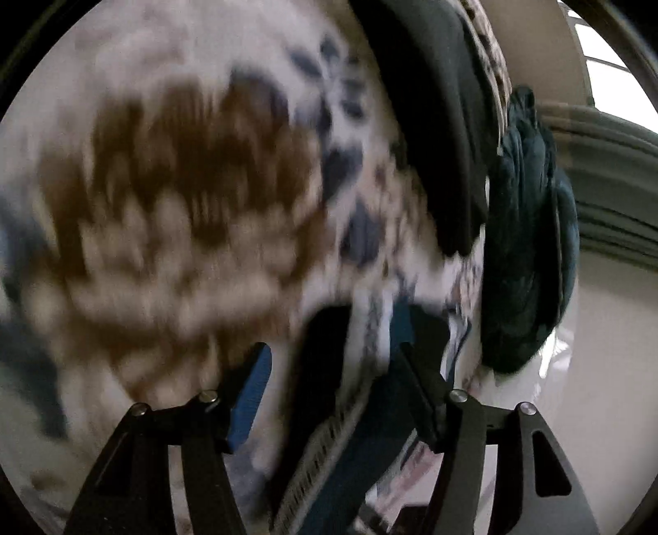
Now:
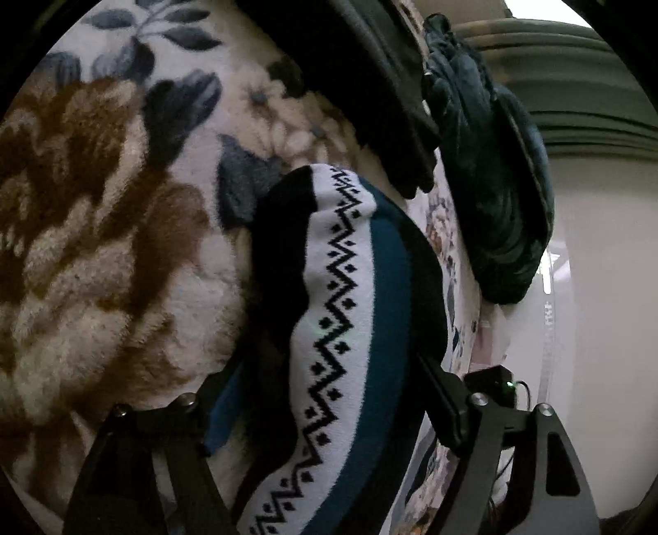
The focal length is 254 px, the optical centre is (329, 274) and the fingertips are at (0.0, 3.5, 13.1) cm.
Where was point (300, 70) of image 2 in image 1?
[407, 150]
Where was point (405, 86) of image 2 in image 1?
[476, 171]
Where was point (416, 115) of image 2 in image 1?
[474, 198]
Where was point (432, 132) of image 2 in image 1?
[483, 213]
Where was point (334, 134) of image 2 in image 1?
[414, 205]
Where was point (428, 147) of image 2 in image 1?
[475, 223]
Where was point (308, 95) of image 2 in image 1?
[407, 172]
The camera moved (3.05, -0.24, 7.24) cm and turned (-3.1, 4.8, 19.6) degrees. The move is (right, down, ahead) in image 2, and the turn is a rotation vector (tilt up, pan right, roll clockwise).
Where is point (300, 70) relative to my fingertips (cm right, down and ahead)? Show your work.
Match in image 1: (407, 150)
Lens distortion: too large to triangulate
Depth ≈ 12.5 cm
Right of the camera ≈ -1.9 cm
Down from the camera ≈ -13.3 cm
From the fingertips = (right, down, depth) - fingertips = (-1.9, -13.3, 12.5) - (0.0, 3.5, 13.1) = (-1.9, -16.8, -0.6) cm
Between the fingers? no
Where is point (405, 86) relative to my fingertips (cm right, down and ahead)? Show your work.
Match in image 1: (476, 171)
Lens distortion: too large to triangulate
Depth ≈ 21.3 cm
Right of the camera ≈ 8.4 cm
Down from the camera ≈ -20.7 cm
From the fingertips = (right, down, depth) - fingertips = (8.4, -20.7, 21.3) - (0.0, 3.5, 13.1) = (8.4, -24.2, 8.2) cm
Between the fingers? no
